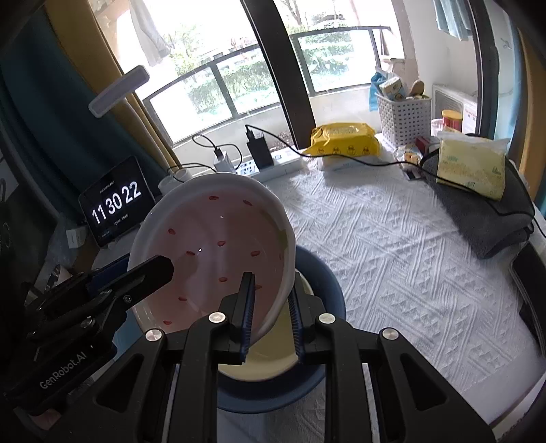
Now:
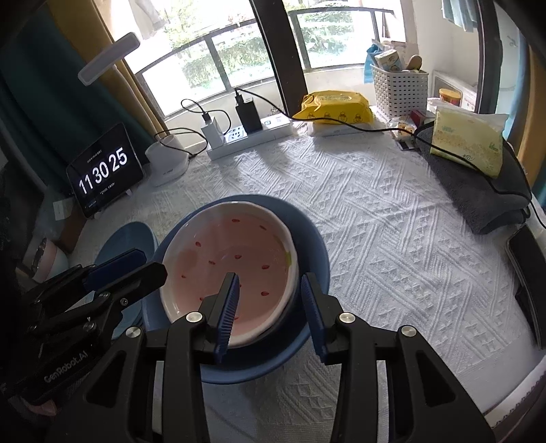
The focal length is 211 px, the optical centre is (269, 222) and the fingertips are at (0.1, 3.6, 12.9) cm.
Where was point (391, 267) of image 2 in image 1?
[400, 299]
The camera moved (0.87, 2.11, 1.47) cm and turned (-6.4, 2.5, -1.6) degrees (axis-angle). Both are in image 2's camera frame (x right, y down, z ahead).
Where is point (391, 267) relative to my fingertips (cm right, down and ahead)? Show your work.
In image 1: (400, 299)
Lens distortion: too large to triangulate
Estimated depth ≈ 19.1 cm
Right of the camera ≈ 12.7 cm
Down from the camera ≈ 4.7 cm
Offset = (right, down, depth) − fingertips = (12.7, 4.7, 19.1) − (0.1, 3.6, 12.9) = (12.6, 1.1, 6.2) cm
Is that point where the fingertips would close? no
